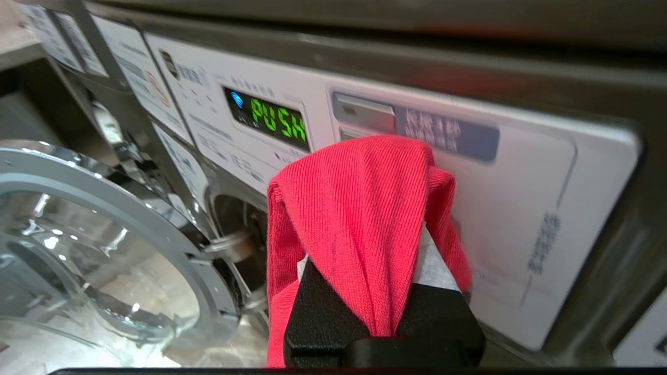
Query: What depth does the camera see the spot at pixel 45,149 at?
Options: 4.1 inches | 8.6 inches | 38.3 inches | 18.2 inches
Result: 18.2 inches
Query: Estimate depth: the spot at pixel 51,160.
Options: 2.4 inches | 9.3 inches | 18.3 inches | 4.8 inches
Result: 18.3 inches
